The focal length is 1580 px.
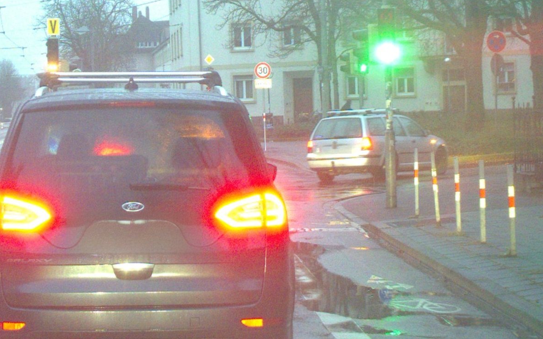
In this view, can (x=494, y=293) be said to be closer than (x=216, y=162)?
No

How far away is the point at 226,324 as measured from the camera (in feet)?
26.5

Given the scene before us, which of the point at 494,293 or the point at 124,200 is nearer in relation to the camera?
the point at 124,200

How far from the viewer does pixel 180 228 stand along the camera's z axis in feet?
26.4

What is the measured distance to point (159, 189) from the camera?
809 cm

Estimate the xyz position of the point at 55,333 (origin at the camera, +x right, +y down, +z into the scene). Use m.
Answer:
(-1.10, 0.83, 8.04)

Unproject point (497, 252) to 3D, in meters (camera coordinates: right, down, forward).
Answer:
(2.29, 0.83, 16.04)

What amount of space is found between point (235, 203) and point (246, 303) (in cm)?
51

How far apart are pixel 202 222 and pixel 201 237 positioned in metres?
0.10

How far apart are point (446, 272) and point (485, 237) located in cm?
206

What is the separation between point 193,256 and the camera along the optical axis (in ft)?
26.4

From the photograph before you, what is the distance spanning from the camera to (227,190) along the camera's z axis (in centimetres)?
811

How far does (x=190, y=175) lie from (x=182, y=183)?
0.23ft

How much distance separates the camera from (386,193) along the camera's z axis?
93.0 ft

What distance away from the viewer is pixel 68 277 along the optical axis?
7977 mm

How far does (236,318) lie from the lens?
8064 millimetres

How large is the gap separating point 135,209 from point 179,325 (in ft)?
2.07

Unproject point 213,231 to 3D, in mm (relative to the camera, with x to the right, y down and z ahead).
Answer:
(-298, 315, 8119)

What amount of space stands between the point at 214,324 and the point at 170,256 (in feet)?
1.36

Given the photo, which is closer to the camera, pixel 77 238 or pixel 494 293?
pixel 77 238

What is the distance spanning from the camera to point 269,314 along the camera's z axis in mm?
8168
